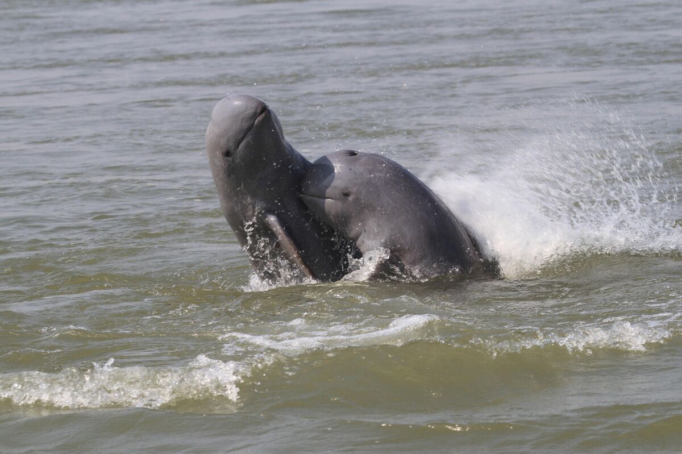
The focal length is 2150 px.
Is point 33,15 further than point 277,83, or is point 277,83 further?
point 33,15

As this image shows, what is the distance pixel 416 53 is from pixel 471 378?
31595 millimetres

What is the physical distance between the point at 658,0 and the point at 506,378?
4412cm

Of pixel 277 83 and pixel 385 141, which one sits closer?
pixel 385 141

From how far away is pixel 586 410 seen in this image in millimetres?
11609

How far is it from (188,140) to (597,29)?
18257 millimetres

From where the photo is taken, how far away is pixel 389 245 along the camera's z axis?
17359mm

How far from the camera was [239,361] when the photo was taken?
13.5 meters

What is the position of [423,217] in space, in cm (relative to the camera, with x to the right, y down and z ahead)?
(67, -7, 1739)

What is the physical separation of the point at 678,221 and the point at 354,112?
12514 millimetres

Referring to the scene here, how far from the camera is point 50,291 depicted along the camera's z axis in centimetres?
1819

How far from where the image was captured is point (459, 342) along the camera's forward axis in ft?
45.8

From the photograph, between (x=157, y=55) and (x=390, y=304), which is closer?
(x=390, y=304)

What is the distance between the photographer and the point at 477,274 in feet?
59.0

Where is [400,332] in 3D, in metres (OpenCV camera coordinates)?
(0.40, 0.71, 14.44)

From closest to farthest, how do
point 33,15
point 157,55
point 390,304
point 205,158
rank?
1. point 390,304
2. point 205,158
3. point 157,55
4. point 33,15

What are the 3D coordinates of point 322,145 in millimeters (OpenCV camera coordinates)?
(-255, -1120, 29609)

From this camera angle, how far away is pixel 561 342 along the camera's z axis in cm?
1370

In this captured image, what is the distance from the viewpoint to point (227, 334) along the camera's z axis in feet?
49.2

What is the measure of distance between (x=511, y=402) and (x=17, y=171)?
1711 cm

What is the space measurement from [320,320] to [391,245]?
222 cm

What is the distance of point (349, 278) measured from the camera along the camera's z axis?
17.4 metres

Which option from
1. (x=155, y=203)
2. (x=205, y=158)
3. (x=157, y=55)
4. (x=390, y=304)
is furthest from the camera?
(x=157, y=55)
